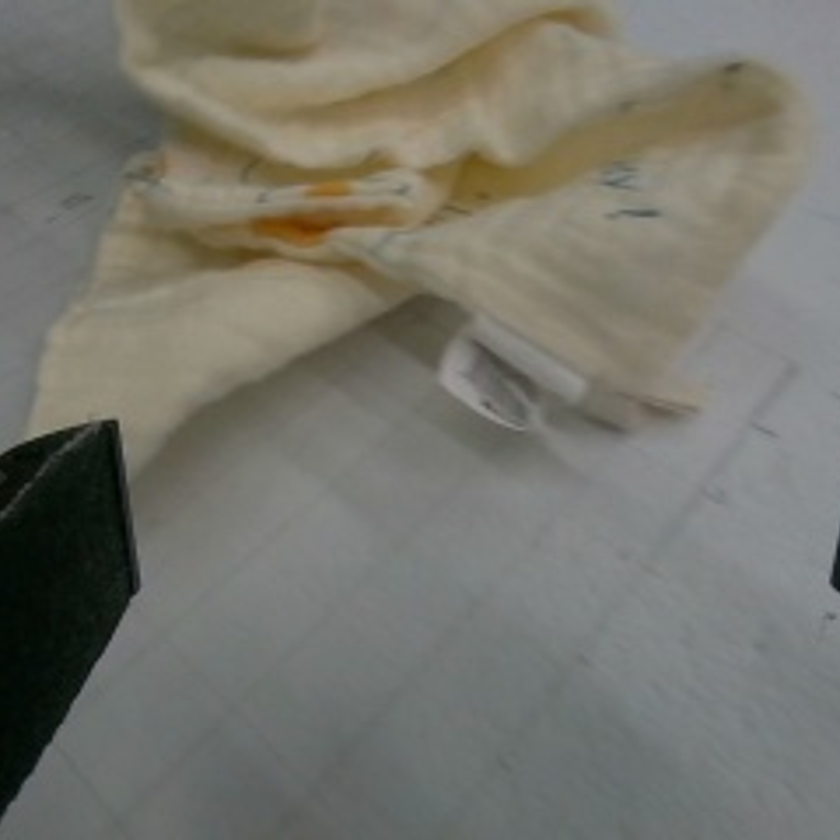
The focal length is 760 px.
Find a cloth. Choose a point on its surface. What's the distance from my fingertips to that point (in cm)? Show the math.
Where the fingertips would meet: pixel (461, 463), depth ~ 11.2 cm
Cloth: pixel (432, 159), depth ~ 18.5 cm
Forward = object depth - fingertip depth = 18.5 - 11.2 = 7.3 cm
Right of the fingertips ~ -0.1 cm
Down from the fingertips ~ -7.0 cm
Straight-line distance = sqrt(forward**2 + right**2 + down**2) = sqrt(7.3**2 + (-0.1)**2 + (-7.0)**2) = 10.1 cm
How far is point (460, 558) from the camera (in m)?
0.15
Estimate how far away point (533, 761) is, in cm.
12.5
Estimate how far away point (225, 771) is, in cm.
12.3
